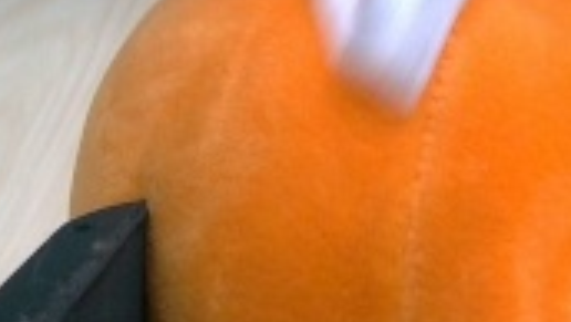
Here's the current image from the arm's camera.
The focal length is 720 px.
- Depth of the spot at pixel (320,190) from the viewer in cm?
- Approximately 7.6 cm.
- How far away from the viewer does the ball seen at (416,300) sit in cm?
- Approximately 7.1 cm.
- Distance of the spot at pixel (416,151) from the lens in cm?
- Approximately 7.4 cm.
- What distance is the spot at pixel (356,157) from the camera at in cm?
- Approximately 7.5 cm.
